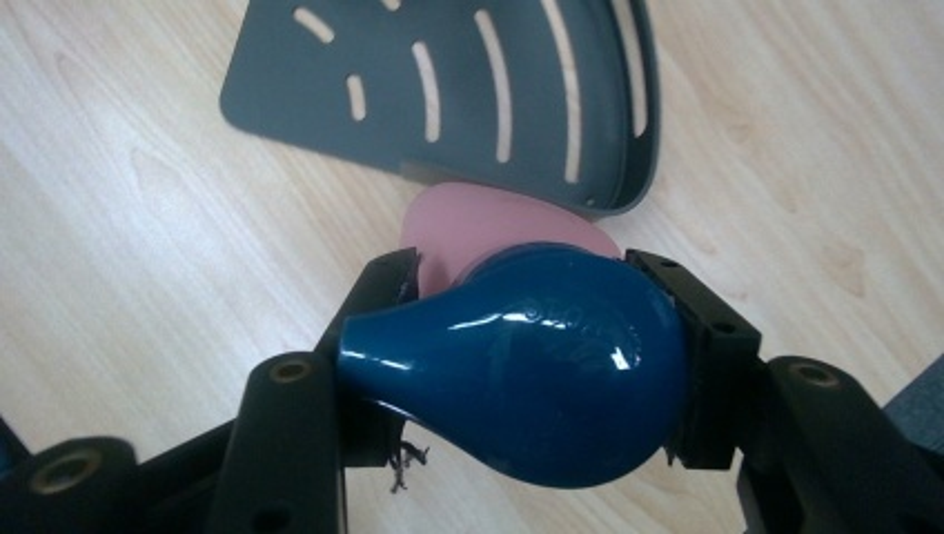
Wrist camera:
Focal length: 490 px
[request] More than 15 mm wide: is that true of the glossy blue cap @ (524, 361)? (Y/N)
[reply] Y
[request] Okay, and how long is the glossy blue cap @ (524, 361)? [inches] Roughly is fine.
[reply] about 2 in
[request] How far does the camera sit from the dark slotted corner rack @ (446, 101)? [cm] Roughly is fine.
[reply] about 27 cm
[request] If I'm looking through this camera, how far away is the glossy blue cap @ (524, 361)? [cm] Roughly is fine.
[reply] about 7 cm
